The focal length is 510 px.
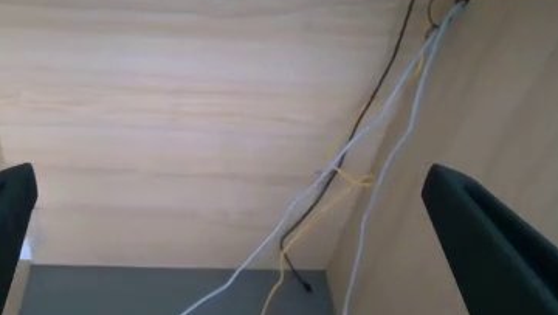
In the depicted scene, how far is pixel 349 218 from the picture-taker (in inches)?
47.55

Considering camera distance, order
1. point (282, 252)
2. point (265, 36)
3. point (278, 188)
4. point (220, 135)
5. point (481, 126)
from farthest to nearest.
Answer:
point (282, 252) > point (278, 188) > point (220, 135) > point (265, 36) > point (481, 126)

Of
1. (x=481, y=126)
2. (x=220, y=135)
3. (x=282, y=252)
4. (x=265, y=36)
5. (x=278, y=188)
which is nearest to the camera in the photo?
(x=481, y=126)

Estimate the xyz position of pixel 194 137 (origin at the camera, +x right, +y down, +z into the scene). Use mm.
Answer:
(-160, -36, 1003)

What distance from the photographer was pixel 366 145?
107.2 cm

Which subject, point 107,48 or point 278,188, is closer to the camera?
point 107,48

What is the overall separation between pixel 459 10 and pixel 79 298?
0.941 meters

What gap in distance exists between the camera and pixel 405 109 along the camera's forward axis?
99.7 centimetres

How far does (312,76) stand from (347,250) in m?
0.432

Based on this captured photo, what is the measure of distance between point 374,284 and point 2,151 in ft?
2.531

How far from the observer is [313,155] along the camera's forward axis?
108.0 cm

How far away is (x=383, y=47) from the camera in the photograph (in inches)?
37.17

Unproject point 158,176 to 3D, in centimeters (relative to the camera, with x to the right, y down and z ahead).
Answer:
(-24.2, 4.0, 105.2)

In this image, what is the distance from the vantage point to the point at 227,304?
1.202 m

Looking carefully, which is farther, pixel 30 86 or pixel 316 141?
pixel 316 141

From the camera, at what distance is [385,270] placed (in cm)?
103.6

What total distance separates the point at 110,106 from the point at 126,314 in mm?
497

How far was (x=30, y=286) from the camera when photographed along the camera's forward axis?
44.74 inches

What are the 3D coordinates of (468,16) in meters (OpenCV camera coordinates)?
(0.272, -0.202, 0.845)

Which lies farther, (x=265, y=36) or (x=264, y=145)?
(x=264, y=145)

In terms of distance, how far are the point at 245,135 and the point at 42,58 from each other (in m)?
0.390

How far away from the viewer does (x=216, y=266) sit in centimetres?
126.5

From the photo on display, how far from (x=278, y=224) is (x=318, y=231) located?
0.098m
